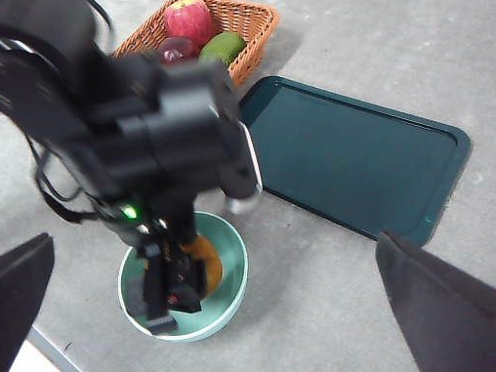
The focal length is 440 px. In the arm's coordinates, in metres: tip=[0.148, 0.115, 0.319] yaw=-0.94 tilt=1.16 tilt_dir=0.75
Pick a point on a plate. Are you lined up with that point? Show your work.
Plate: at (349, 156)
Going straight down, the gripper lands: below the picture
Error right in the picture ≈ 0.080 m
Error up in the picture ≈ 0.266 m
Picture right, in the arm's axes = (cos(yaw), sin(yaw)) = (cos(-0.94), sin(-0.94)) = (0.590, -0.808)
Picture up, in the arm's axes = (-sin(yaw), cos(yaw)) = (0.808, 0.590)
Move = error right × picture right + error up × picture up = 0.080 × (0.590, -0.808) + 0.266 × (0.808, 0.590) = (0.262, 0.092) m
New position = tip + move = (0.148, 0.115) + (0.262, 0.092) = (0.410, 0.207) m
Distance to move = √(0.262² + 0.092²) = 0.278 m
Lined up (within 0.02 m)? 0.278 ≥ 0.02, so no
